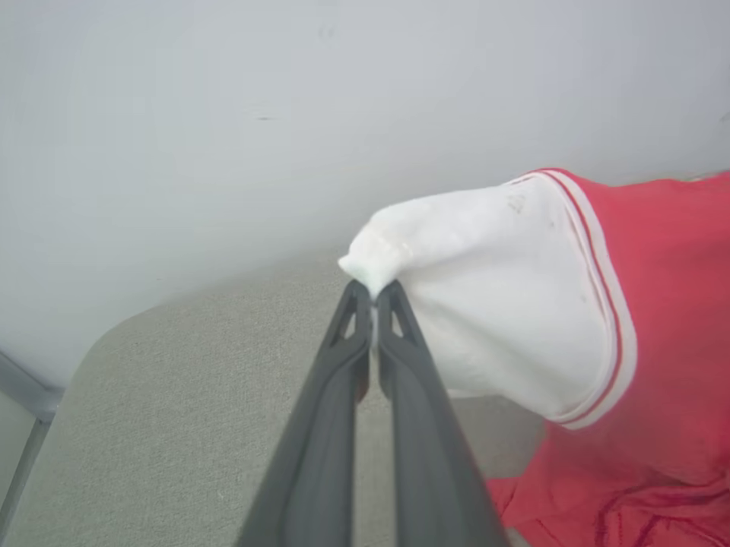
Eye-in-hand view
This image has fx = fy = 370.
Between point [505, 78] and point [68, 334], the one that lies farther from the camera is point [68, 334].
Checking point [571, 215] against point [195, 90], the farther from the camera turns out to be point [195, 90].
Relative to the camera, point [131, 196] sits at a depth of 0.557 meters.
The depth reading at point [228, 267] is 0.666 meters.
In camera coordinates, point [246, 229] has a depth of 0.623 meters.
